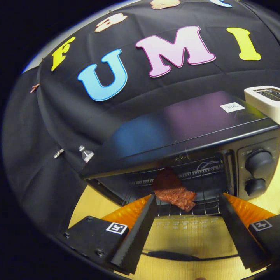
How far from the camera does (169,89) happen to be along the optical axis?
604 millimetres

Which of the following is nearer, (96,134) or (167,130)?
(167,130)

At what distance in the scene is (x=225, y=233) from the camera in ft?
0.410

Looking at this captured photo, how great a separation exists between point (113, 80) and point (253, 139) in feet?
2.445

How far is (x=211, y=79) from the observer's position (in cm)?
50.2

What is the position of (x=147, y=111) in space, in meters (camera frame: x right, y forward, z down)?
(0.036, 0.701, -0.182)

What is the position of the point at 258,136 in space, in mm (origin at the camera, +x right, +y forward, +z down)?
(106, 79, -5)

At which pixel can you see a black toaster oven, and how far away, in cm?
[185,128], 15.1 cm

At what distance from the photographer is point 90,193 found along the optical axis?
19.78 inches

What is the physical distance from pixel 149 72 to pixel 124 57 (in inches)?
7.93

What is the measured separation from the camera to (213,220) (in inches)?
6.46

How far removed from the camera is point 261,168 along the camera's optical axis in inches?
3.26

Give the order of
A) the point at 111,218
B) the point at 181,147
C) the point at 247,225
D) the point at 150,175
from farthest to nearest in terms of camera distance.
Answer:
the point at 150,175 > the point at 181,147 > the point at 111,218 > the point at 247,225

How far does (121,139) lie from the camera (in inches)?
9.86

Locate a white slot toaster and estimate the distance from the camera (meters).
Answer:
[277,113], 0.142 meters

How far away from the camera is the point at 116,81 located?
0.656 meters

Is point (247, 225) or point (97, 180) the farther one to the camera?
point (97, 180)

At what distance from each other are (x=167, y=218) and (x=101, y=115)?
2.389 ft

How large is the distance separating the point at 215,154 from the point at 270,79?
79.0 cm
